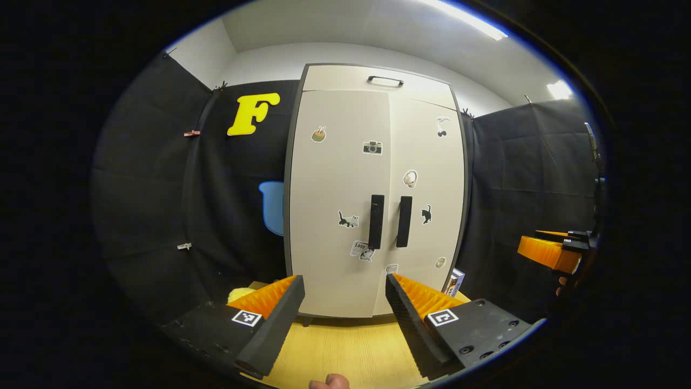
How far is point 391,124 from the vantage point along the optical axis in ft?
1.34

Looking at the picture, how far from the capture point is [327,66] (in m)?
0.43

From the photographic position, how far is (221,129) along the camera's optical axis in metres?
0.77

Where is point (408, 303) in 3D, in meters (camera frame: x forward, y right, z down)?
(0.088, 0.042, 0.080)

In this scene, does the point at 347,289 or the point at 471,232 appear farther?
the point at 471,232

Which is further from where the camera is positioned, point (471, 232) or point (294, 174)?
point (471, 232)

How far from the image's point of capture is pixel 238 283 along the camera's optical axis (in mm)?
781

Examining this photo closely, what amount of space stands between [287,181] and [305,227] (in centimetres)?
14.2

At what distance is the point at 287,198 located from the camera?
0.43 m

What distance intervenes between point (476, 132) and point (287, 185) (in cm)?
140.4

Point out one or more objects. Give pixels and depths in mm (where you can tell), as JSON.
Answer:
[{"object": "shoe cabinet", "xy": [378, 189], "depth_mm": 414}, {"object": "wooden floor", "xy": [346, 346]}]

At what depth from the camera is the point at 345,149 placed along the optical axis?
407mm

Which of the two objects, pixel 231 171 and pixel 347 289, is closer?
pixel 347 289

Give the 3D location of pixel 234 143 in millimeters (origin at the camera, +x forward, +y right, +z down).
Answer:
(794, -627, -339)

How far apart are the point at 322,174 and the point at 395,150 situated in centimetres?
19.9

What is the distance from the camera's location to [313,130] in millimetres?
411

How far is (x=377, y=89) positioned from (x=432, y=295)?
57.7 centimetres

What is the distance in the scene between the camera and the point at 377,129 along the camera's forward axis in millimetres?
407
